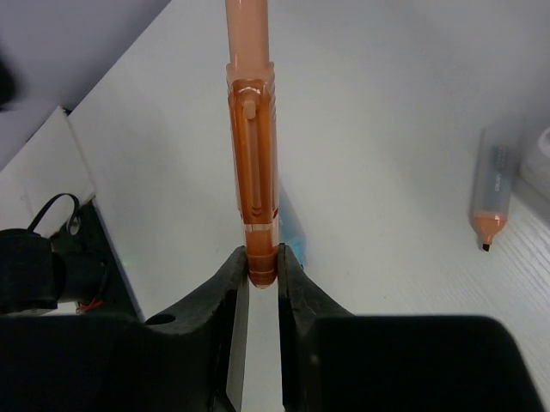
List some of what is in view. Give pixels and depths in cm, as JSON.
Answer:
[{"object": "orange marker", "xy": [251, 137], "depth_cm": 9.2}]

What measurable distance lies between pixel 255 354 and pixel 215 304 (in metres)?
0.282

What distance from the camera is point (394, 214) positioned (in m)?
0.306

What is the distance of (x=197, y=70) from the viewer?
1.399ft

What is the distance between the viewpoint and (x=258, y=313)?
1.143 ft

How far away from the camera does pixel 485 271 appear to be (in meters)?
0.270

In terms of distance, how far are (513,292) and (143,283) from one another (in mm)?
383

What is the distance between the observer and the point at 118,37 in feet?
1.653

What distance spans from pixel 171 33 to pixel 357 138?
0.306 meters

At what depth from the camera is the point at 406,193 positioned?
0.996 ft

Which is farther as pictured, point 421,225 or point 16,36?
point 16,36

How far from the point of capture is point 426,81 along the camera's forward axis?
0.308m

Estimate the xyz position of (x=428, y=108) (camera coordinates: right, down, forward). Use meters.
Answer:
(0.137, -0.090, 0.305)

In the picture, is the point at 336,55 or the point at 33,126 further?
the point at 33,126

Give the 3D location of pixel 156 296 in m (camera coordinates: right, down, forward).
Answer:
(-0.144, 0.106, 0.408)

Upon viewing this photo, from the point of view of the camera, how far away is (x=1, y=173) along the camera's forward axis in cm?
58.4

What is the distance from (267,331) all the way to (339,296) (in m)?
0.084

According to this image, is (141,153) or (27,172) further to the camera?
(27,172)
